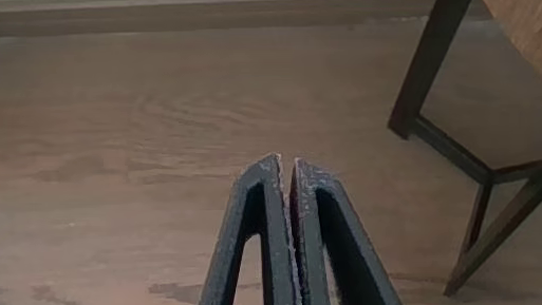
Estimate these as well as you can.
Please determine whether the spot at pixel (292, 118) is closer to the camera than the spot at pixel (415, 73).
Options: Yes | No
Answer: No
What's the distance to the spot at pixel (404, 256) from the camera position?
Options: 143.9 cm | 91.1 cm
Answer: 91.1 cm
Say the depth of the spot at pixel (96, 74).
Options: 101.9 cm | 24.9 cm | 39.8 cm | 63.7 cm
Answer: 101.9 cm
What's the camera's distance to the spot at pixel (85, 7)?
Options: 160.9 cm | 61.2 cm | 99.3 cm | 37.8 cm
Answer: 99.3 cm
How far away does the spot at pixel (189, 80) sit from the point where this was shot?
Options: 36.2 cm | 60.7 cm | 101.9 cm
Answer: 101.9 cm
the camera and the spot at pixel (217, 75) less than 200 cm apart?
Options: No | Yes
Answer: Yes
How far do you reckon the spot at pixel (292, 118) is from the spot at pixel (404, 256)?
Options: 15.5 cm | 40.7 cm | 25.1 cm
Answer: 25.1 cm
